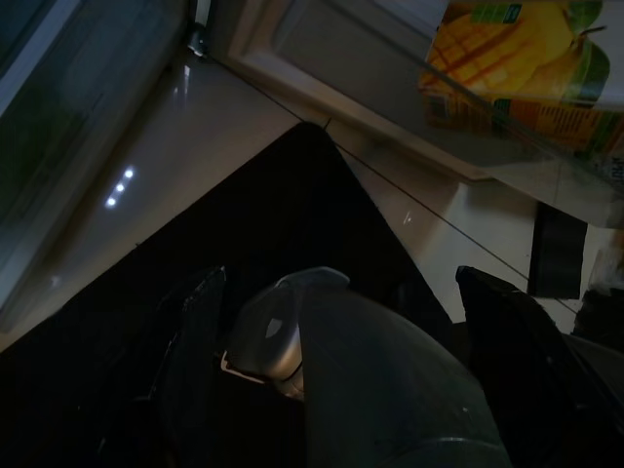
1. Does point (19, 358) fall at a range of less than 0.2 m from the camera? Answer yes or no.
No.
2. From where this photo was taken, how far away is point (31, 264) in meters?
0.499 m.
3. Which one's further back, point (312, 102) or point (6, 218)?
Point (312, 102).
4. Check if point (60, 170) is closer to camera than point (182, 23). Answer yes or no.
Yes.
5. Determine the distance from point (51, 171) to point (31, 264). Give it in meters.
0.145 m.
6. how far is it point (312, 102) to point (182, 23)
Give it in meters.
0.218 m.
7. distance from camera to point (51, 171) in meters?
0.436 m.
